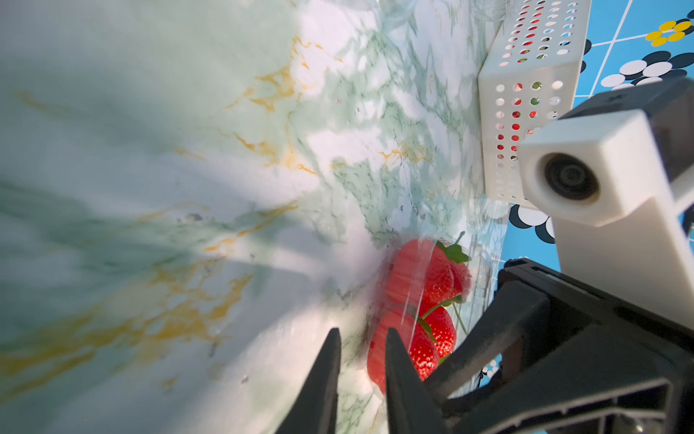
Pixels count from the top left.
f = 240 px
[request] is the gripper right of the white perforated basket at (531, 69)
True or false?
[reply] False.
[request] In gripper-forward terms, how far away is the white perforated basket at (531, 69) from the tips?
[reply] 18.3 centimeters.
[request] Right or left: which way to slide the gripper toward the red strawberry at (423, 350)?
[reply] Right.
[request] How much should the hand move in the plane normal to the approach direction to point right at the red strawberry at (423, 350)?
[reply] Right by 3.7 centimeters, then down by 4.4 centimeters.
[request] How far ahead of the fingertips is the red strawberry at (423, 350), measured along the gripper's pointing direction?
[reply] 2.6 centimeters.
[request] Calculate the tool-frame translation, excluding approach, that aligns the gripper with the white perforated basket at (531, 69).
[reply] Right by 15.5 centimeters, then up by 9.0 centimeters.
